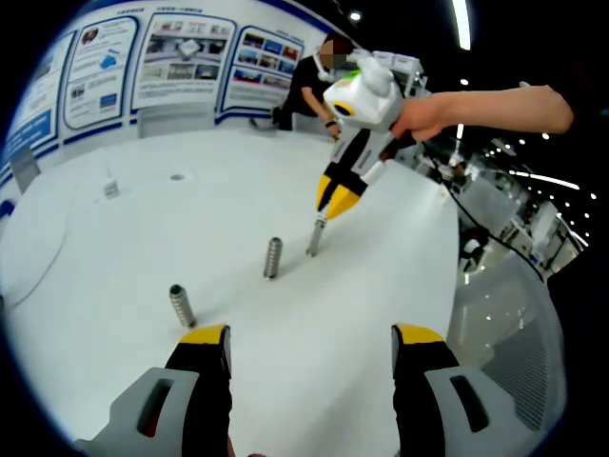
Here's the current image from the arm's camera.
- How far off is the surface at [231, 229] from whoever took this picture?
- 0.296 m.
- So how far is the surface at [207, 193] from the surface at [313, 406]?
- 0.386 m.
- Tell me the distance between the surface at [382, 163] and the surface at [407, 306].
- 0.200 m.
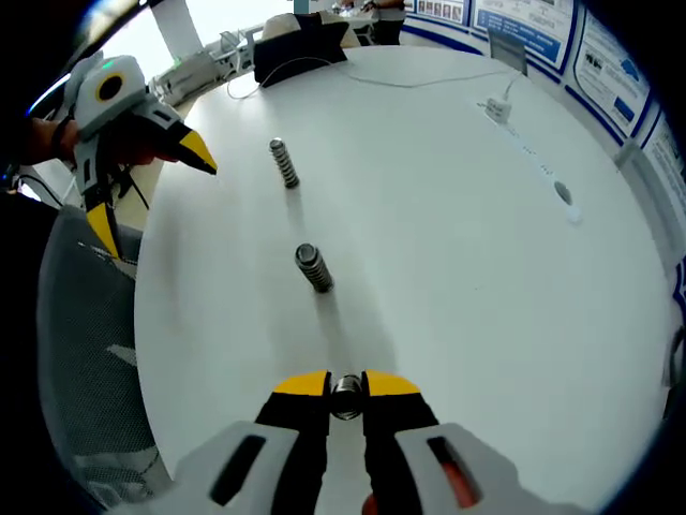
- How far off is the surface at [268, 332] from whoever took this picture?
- 0.163 m.
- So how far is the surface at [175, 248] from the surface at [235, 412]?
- 0.189 m.
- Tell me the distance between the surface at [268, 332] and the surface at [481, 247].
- 0.194 m.
